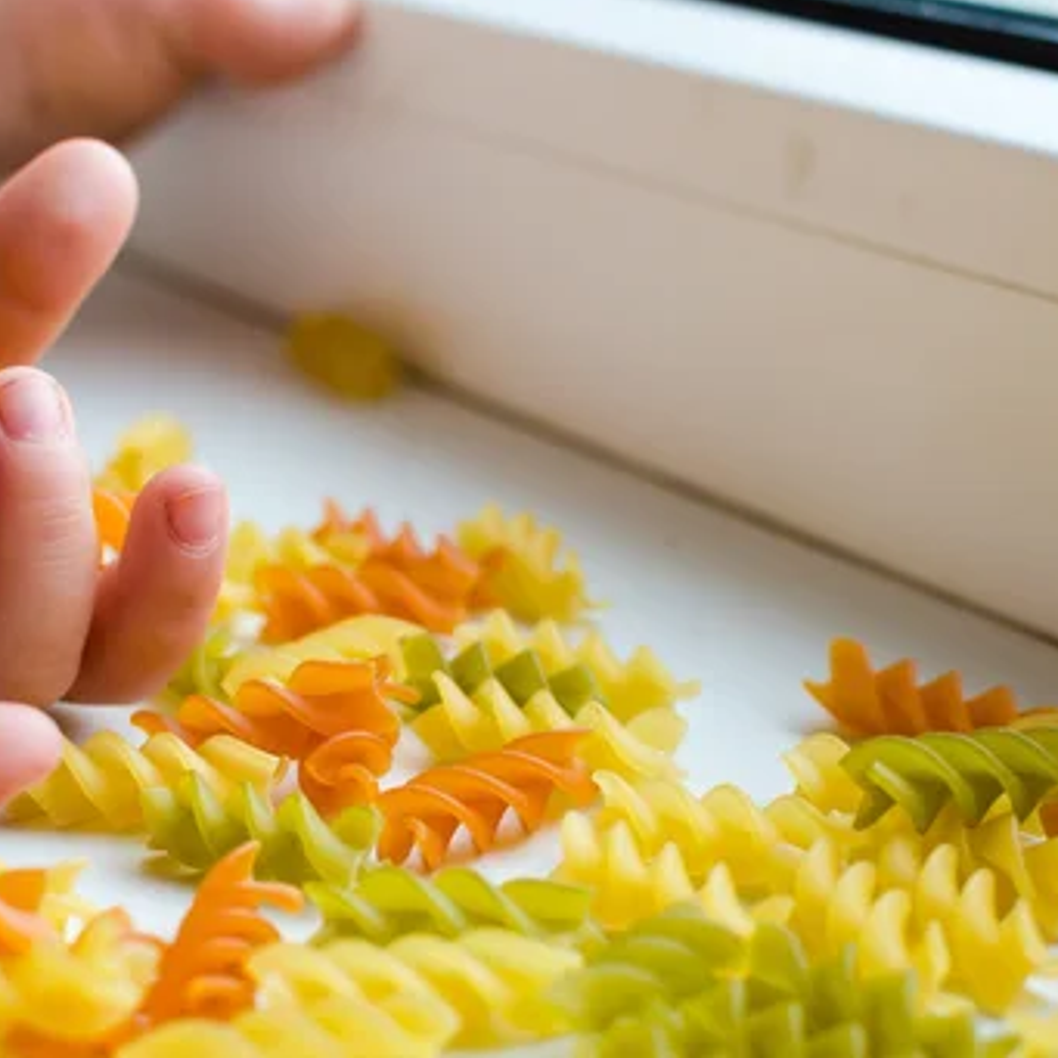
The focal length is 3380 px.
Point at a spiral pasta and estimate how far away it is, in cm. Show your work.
Location: (429, 969)
Edges: (252, 966), (578, 966)
Apparent span = 578 - 252 = 326 px
True span ≈ 3.5 cm
Distance from the camera = focal length × true span / apparent span = 3380 × 3.5 / 326 = 36.3 cm
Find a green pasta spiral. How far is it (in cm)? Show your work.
Location: (451, 904)
Edges: (311, 901), (591, 904)
Apparent span = √((591 - 311)² + (904 - 901)²) = 280 px
True span ≈ 3.1 cm
Distance from the camera = focal length × true span / apparent span = 3380 × 3.1 / 280 = 37.4 cm
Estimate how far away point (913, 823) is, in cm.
39.8
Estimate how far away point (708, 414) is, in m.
0.537
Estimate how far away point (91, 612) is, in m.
0.424
